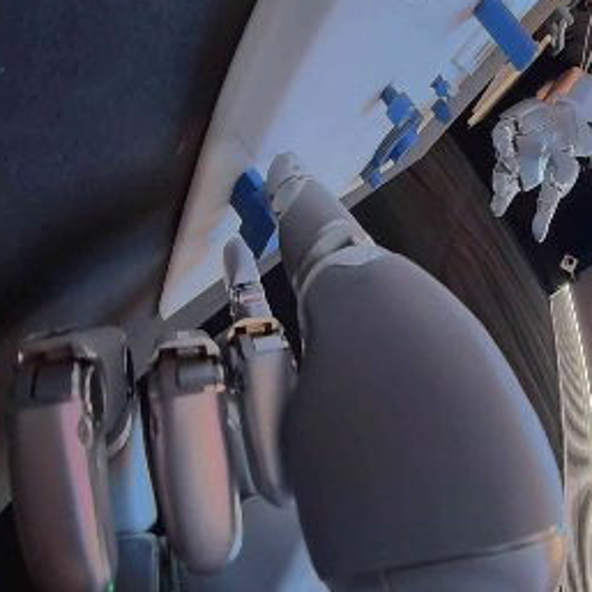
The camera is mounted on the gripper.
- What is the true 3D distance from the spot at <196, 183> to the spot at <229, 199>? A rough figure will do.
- About 1 inch, straight-line.
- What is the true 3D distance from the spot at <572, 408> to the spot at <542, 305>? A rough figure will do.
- About 37 inches, straight-line.
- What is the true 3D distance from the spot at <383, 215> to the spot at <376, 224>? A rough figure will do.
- About 3 inches, straight-line.
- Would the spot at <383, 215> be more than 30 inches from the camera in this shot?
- yes
